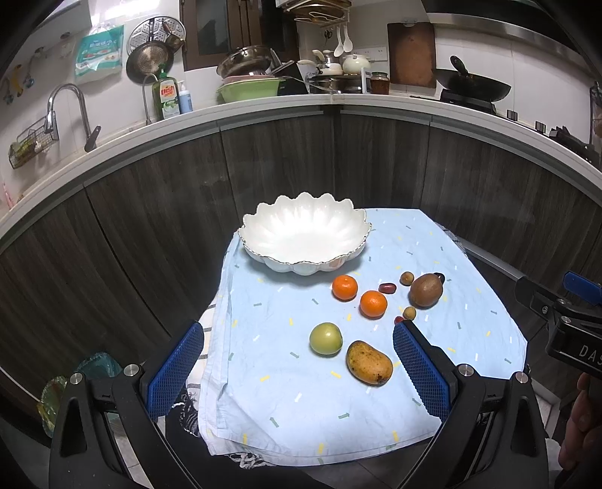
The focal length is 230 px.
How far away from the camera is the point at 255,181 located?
0.69 m

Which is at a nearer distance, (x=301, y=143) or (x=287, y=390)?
(x=287, y=390)

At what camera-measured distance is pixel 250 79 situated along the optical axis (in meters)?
0.73

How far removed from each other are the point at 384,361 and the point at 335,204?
0.41 m

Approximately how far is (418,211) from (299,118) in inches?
19.19

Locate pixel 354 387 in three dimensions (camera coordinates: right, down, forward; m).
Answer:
(0.078, 0.179, 0.272)

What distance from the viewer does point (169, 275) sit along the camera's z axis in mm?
633

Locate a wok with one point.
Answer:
(474,85)

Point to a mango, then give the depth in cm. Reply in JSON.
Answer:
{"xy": [369, 362], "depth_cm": 27.1}

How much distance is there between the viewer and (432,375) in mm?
66

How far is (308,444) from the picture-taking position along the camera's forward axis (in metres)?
0.21

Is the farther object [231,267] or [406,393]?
[231,267]

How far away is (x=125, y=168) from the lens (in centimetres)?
42.0

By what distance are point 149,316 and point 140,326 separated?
0.06 meters

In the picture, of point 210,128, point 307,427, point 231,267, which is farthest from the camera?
point 210,128

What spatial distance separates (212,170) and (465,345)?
71.1cm

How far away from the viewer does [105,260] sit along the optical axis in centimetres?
47.2

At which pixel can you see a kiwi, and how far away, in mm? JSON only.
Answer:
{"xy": [426, 290], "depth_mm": 347}

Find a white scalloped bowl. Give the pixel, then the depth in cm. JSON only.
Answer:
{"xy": [305, 241], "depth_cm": 54.8}

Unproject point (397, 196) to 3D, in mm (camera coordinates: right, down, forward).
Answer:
(337, -202, 713)

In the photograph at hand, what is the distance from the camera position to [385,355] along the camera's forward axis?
0.28 meters

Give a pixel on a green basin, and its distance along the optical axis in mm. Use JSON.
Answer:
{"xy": [250, 90], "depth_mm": 776}

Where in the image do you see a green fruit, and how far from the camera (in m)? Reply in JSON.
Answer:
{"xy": [326, 337], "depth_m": 0.303}
